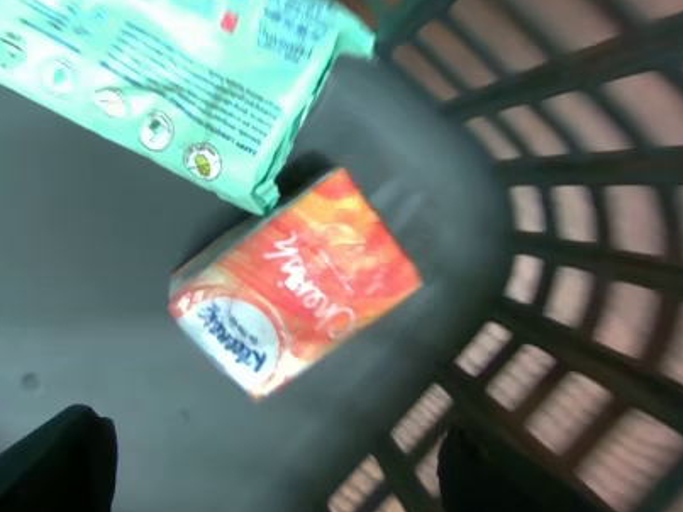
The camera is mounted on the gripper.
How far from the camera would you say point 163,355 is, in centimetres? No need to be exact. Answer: About 21 centimetres.
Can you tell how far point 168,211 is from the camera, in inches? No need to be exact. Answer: About 8 inches.
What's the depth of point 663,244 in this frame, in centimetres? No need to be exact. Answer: About 15 centimetres.
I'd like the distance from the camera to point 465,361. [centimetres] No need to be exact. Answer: About 22 centimetres.
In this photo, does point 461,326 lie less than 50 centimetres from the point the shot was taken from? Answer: Yep.
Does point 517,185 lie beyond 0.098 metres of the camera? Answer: Yep.
